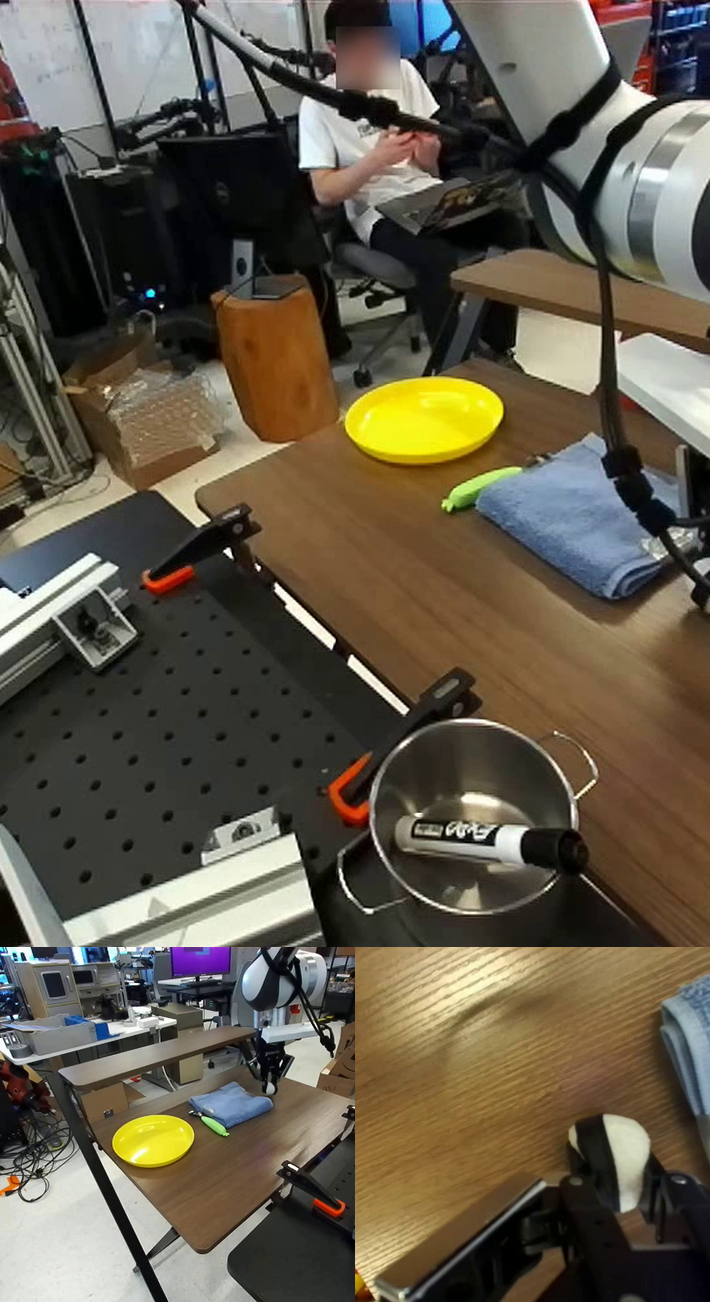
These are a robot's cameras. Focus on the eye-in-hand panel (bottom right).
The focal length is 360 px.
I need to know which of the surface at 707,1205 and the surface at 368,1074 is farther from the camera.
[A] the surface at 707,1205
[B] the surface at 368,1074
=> [B]
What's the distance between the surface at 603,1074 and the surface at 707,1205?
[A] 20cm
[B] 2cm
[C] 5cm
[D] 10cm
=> [D]
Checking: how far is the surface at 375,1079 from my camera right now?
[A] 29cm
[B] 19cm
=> [B]
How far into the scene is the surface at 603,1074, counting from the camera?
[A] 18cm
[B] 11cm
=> [A]
